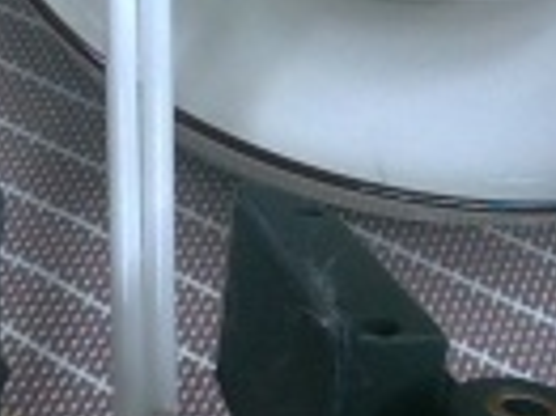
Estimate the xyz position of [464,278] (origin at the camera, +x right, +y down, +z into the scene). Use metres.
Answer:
(0.032, 0.013, 0.181)

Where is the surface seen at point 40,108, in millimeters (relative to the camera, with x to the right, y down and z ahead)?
(-47, -20, 181)

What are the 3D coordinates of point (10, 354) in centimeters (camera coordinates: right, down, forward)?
(-4.6, 2.5, 15.4)

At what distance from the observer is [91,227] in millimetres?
170

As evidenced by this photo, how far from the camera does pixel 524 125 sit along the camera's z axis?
190 millimetres

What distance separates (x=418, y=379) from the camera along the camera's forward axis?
0.077 meters

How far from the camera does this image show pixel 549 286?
0.604ft

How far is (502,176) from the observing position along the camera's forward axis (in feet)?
0.588

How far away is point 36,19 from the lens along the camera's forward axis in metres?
0.192

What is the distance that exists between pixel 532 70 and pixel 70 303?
0.101m

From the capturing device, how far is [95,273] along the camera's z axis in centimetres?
16.5

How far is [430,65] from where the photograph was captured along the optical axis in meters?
0.194

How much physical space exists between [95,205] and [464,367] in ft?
0.232

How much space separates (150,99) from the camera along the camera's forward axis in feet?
0.349
